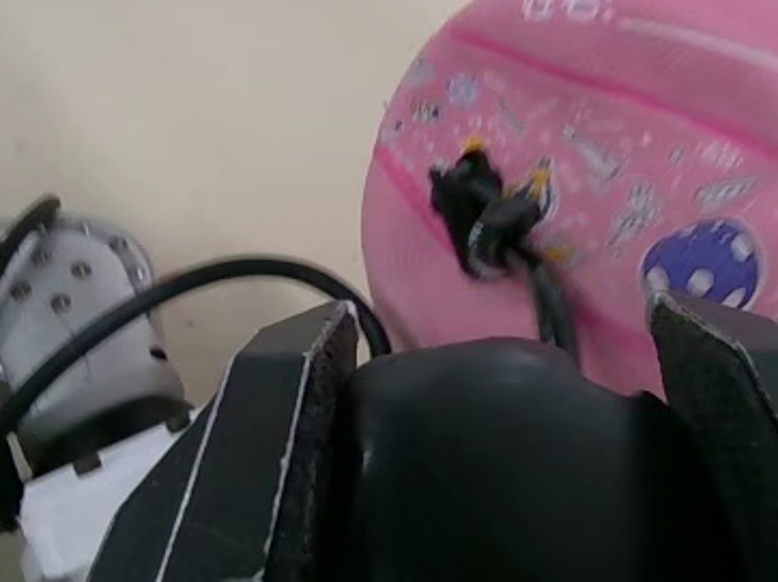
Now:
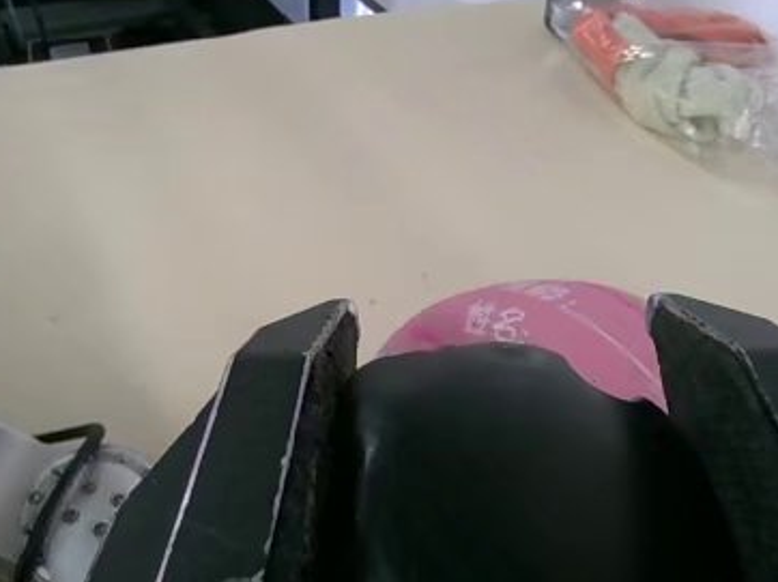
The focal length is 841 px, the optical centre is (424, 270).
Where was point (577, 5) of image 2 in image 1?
out of view
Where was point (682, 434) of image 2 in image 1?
on the gripper
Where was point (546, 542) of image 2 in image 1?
on the gripper
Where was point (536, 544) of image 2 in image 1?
on the gripper
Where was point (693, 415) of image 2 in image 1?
on the gripper
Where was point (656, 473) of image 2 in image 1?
on the gripper
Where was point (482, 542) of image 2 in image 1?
on the gripper
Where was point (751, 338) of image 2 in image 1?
on the gripper
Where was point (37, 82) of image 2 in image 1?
out of view
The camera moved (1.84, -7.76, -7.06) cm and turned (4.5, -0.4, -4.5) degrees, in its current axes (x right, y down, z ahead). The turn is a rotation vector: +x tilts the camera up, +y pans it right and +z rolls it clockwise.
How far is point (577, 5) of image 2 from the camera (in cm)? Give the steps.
In image 1: out of view, so can't triangulate
Depth by eye: about 84.9 cm
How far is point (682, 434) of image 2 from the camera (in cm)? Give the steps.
In image 1: it moves with the camera, so can't triangulate
Depth by eye: about 8.5 cm
